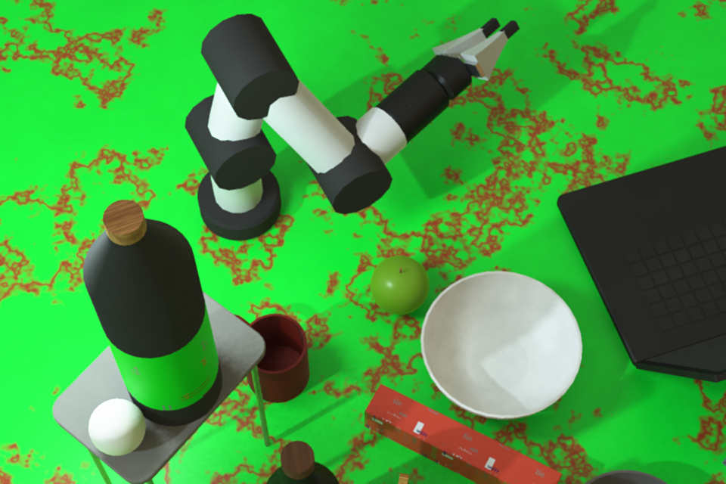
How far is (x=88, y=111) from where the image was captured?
168.8 centimetres

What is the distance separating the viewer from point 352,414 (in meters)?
1.486

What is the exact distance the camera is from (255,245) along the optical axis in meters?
1.592

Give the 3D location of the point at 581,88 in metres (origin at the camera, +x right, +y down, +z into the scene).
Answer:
(0.287, -0.201, 1.707)

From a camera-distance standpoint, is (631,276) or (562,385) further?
(631,276)

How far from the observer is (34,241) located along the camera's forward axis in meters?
1.594

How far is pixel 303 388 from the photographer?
1.496m

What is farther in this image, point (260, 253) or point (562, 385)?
point (260, 253)

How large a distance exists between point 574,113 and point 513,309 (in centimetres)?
30.7

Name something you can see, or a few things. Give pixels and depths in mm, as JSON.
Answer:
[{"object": "ball", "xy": [117, 427], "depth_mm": 1154}, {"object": "bottle", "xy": [153, 315], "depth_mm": 1006}]

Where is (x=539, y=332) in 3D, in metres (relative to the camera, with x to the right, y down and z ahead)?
(0.206, 0.106, 1.521)

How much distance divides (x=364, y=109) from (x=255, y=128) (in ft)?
0.918

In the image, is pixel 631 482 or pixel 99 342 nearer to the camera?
pixel 631 482

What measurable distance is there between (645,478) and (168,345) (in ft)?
1.985

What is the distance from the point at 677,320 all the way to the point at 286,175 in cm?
51.1

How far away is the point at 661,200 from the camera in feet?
5.282

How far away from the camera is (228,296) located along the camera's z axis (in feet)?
5.112

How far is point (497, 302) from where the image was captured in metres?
1.532
